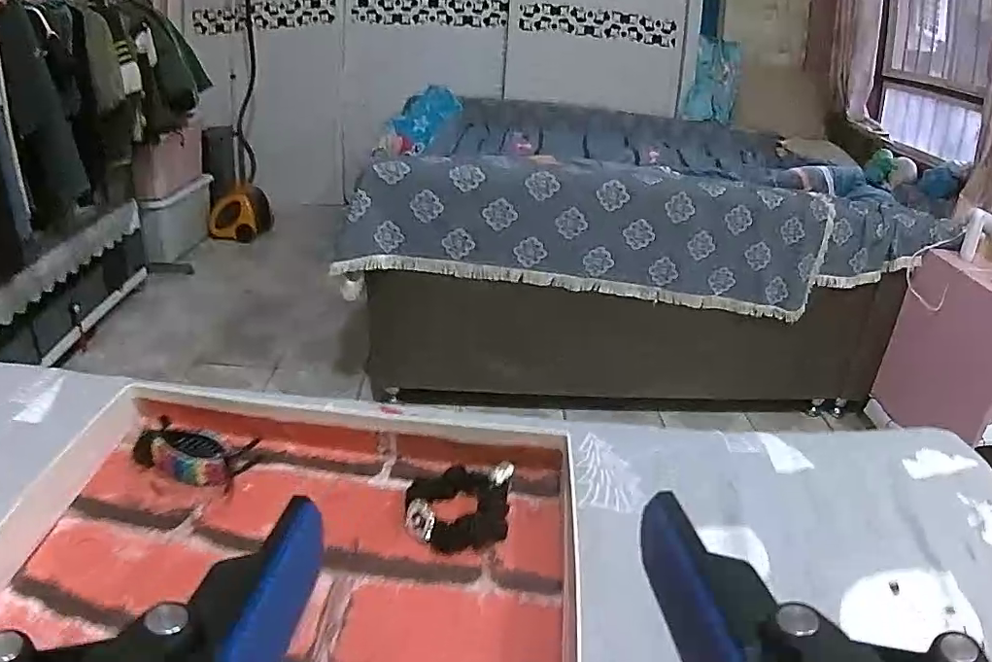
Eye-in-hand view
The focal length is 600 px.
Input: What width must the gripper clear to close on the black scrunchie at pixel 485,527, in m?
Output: 0.060m
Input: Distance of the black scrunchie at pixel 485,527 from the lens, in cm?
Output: 33.6cm
